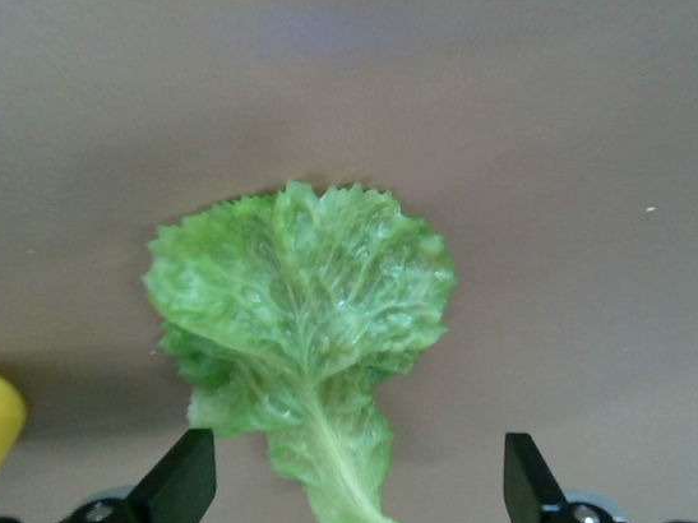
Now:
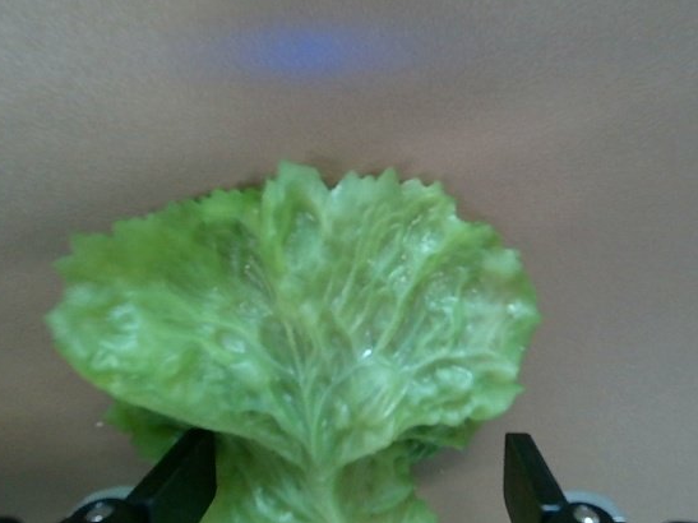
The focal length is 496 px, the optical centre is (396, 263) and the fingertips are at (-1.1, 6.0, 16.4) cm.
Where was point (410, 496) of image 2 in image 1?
[370, 404]
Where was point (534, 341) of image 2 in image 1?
[452, 296]
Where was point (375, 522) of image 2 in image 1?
[346, 420]
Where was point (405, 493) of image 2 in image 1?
[366, 401]
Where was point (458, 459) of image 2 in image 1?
[403, 381]
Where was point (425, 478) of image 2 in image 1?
[381, 395]
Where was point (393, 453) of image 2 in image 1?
[358, 376]
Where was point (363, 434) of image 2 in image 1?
[338, 356]
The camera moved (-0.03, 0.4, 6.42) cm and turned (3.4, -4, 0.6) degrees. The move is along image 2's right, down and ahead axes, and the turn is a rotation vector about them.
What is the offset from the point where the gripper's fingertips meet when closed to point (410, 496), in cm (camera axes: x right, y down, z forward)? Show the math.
Match in image 1: (370, 404)
Lens distortion: small
Without the rotation = (370, 404) rotated by (-3.4, 4, -0.6) degrees = (406, 436)
Parallax in y = 436 - 496 = -60 px
Pixels from centre = 436 - 263 = 173 px
Depth = (focal length · move down - pixels from centre · move ahead) / parallax = (496 · 0.4 - 173 · 6.42) / (-60) = (198.4 - 1110.66) / (-60) = -912.26 / (-60) = 15.2 cm
Right of the camera = (x - centre x) · depth / focal length = (410 - 396) · 15.2 / 496 = 0.4 cm
Down from the camera = (y - centre y) · depth / focal length = (496 - 263) · 15.2 / 496 = 7.1 cm
From the fingertips = (right, down, depth) - fingertips = (0.4, 7.1, 15.2) - (-1.1, 6.0, 16.4) = (1.5, 1.1, -1.2) cm
Would closing now pinch that exact spot? maybe
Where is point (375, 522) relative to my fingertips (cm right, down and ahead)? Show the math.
Match in image 1: (346, 420)
Lens distortion: small
Without the rotation = (346, 420) rotated by (-3.4, 4, -0.6) degrees = (382, 453)
Parallax in y = 453 - 522 = -69 px
Pixels from centre = 453 - 263 = 190 px
Depth = (focal length · move down - pixels from centre · move ahead) / parallax = (496 · 0.4 - 190 · 6.42) / (-69) = (198.4 - 1219.8) / (-69) = -1021.4 / (-69) = 14.8 cm
Right of the camera = (x - centre x) · depth / focal length = (375 - 396) · 14.8 / 496 = -0.6 cm
Down from the camera = (y - centre y) · depth / focal length = (522 - 263) · 14.8 / 496 = 7.7 cm
From the fingertips = (right, down, depth) - fingertips = (-0.6, 7.7, 14.8) - (-1.1, 6.0, 16.4) = (0.5, 1.7, -1.6) cm
Would closing now pinch that exact spot? maybe
